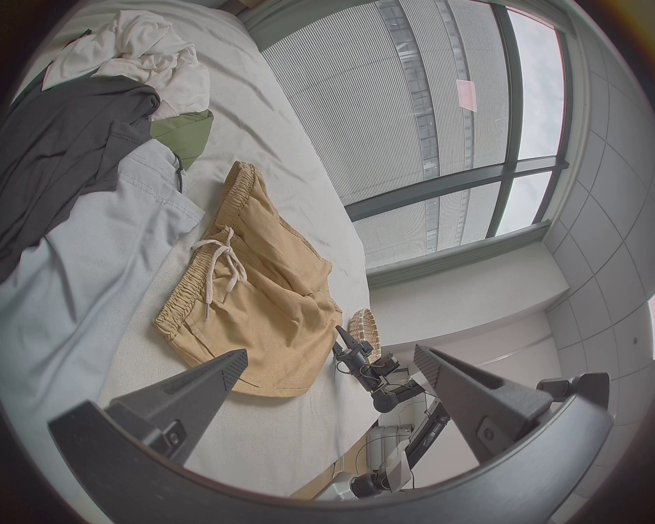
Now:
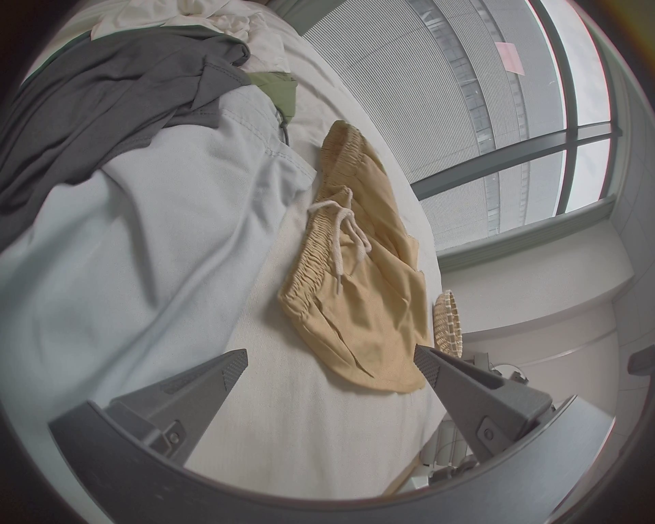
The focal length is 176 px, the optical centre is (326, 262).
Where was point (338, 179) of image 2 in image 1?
[224, 218]
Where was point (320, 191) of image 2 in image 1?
[209, 228]
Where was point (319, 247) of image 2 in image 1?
[194, 280]
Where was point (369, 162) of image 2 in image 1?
[253, 204]
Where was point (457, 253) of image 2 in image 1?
[391, 271]
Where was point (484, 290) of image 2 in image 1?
[414, 304]
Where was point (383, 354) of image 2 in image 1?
[268, 368]
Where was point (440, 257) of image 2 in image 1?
[372, 274]
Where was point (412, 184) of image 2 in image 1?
[349, 205]
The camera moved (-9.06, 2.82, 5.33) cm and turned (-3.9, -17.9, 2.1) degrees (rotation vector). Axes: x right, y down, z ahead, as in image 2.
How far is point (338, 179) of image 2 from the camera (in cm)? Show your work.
Match in image 1: (224, 218)
Lens distortion: too large to triangulate
Depth ≈ 21.3 cm
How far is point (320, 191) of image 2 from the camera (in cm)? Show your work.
Match in image 1: (209, 228)
Lens distortion: too large to triangulate
Depth ≈ 21.7 cm
